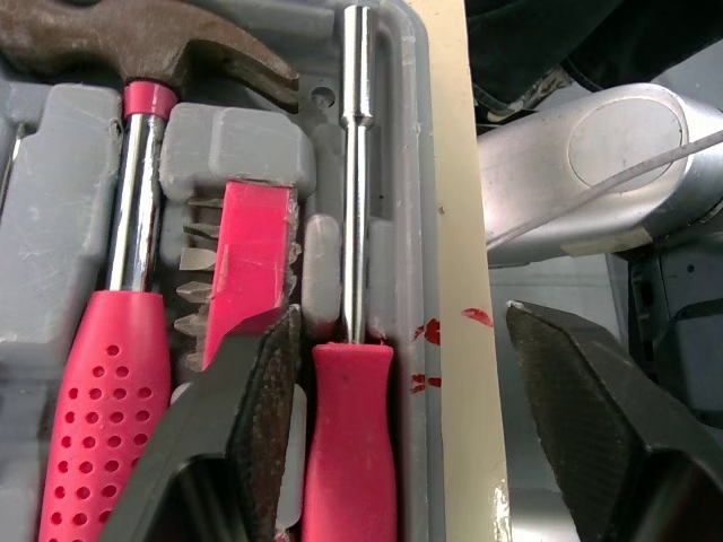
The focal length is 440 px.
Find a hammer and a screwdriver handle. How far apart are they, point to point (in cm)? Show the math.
Hammer: at (154, 42), depth ≈ 11.0 cm
Screwdriver handle: at (350, 490), depth ≈ 9.4 cm
Offset in the image plane ≈ 11.6 cm
Depth offset = 11.0 - 9.4 = 1.6 cm
Distance = √(offset in the image plane² + depth offset²) = √(11.6² + 1.6²) = 11.7 cm
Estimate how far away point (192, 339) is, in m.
0.102
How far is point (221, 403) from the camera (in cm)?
6.7
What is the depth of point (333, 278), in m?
0.109
